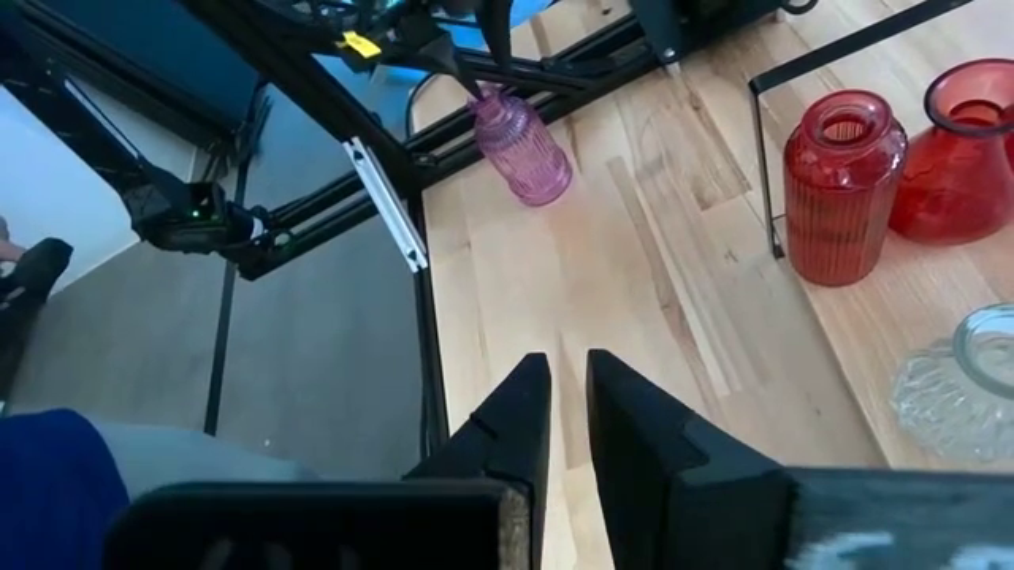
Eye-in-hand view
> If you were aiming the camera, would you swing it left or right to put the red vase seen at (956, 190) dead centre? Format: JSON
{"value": "right"}
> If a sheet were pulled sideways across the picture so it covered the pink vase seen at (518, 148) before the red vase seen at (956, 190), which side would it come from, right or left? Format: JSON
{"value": "left"}
